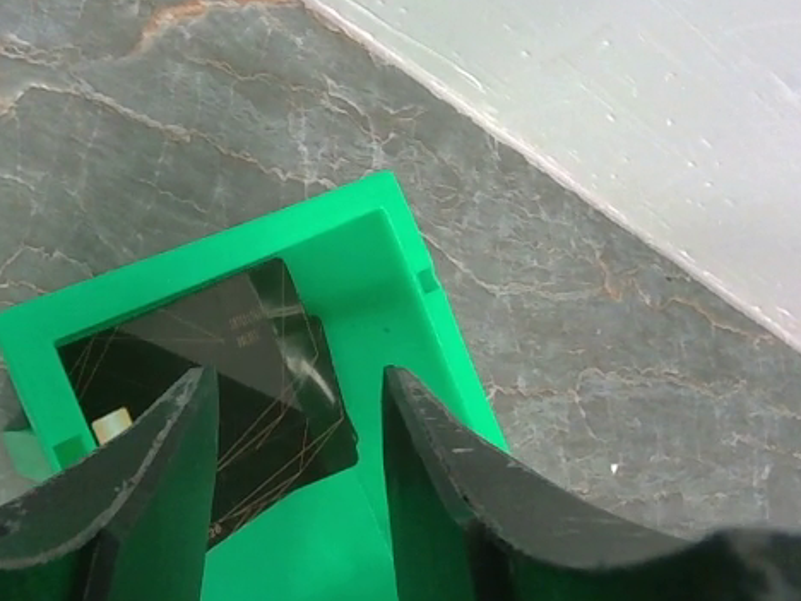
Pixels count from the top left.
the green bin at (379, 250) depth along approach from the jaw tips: 2.8 inches
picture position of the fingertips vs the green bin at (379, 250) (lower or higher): lower
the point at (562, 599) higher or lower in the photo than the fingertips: lower
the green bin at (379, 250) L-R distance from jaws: right by 0.9 inches
